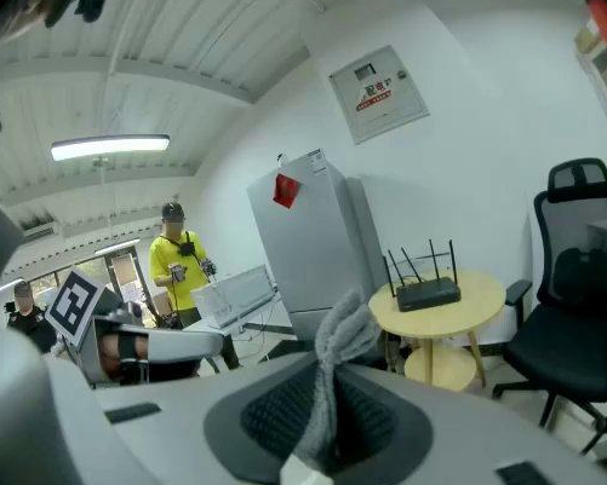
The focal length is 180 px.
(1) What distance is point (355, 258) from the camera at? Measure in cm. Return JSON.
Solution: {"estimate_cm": 93.2}
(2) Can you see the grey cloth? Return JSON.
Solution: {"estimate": true}
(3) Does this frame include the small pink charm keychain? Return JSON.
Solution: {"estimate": false}
